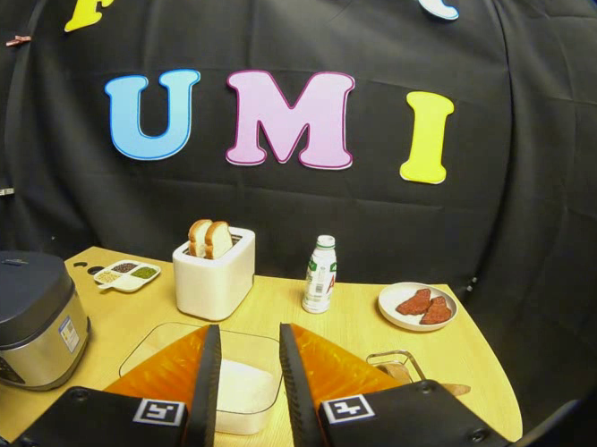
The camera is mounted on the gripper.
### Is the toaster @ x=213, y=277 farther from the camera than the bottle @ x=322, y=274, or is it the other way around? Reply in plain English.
Of the toaster @ x=213, y=277 and the bottle @ x=322, y=274, the camera is farther from the bottle.

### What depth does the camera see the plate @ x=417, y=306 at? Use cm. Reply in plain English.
The distance from the camera to the plate @ x=417, y=306 is 63.2cm.

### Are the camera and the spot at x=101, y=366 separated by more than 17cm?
yes

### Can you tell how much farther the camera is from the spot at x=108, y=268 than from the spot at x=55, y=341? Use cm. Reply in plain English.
Compared with the spot at x=55, y=341, the spot at x=108, y=268 is farther from the lens by 40.5cm.

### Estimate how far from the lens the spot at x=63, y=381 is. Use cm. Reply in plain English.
The spot at x=63, y=381 appears at a camera distance of 24.8cm.

